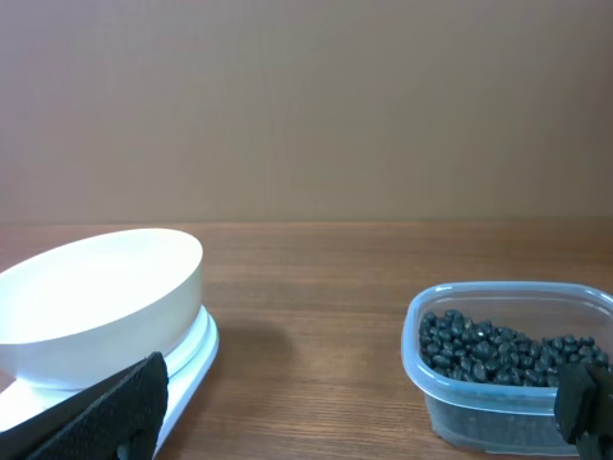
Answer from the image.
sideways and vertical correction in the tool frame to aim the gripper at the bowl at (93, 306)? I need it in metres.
Go 0.248 metres left and 0.144 metres down.

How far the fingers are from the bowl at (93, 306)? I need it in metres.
0.369 metres from the fingertips.

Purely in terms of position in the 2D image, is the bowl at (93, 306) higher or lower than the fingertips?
In the 2D image, the bowl at (93, 306) appears higher than the fingertips.

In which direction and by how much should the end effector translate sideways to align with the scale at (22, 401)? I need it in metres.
Approximately 0.267 metres left.

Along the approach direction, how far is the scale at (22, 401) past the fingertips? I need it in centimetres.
Roughly 15.8 centimetres ahead of the tips.

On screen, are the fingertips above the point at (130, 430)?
Yes.

